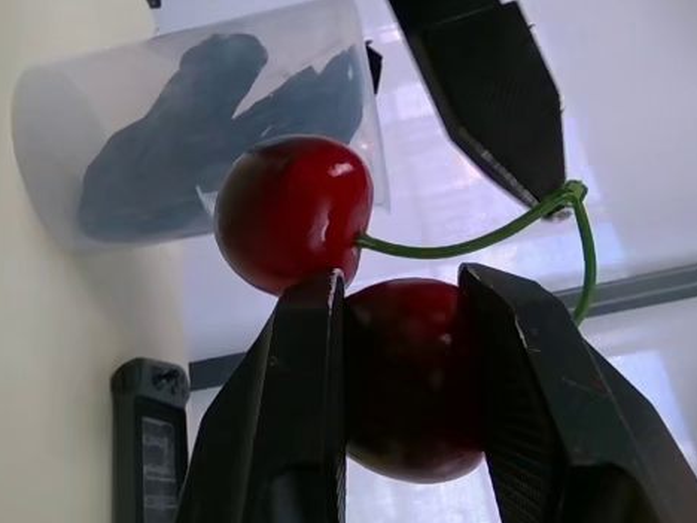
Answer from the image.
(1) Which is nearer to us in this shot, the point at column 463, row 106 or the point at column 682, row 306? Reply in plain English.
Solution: the point at column 463, row 106
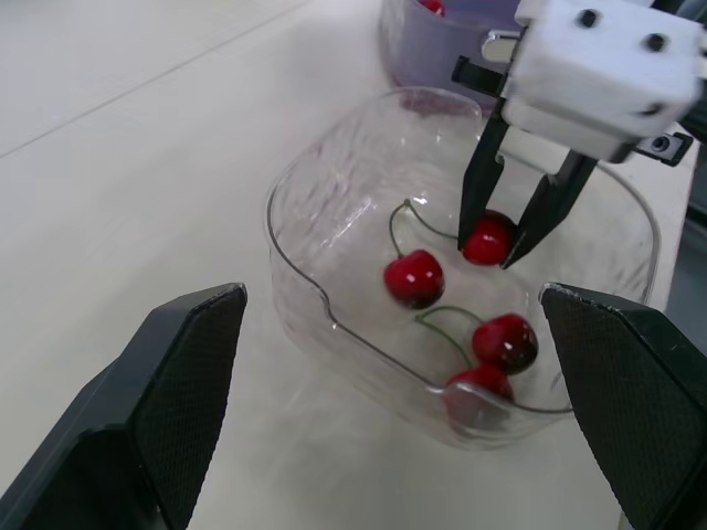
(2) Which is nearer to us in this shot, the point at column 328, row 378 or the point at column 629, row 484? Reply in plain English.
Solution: the point at column 629, row 484
